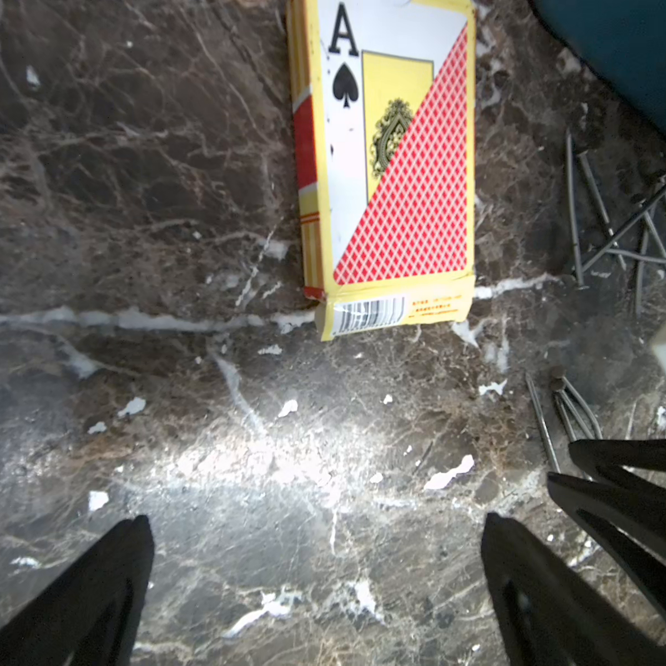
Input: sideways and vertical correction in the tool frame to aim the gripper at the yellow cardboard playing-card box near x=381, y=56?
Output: 0.020 m to the right, then 0.105 m up.
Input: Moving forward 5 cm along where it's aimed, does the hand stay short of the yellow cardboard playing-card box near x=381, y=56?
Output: Yep.
